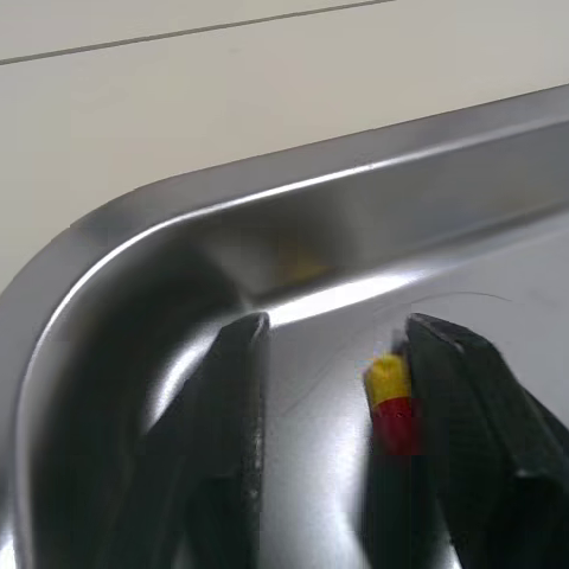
Need depth of the red-yellow capsule @ [385, 379] from the camera. Answer in a sentence.
I'd say 9.9 centimetres.
Before I go further, how long is the red-yellow capsule @ [385, 379]? Tell me briefly.
Best guess, 2.0 centimetres.
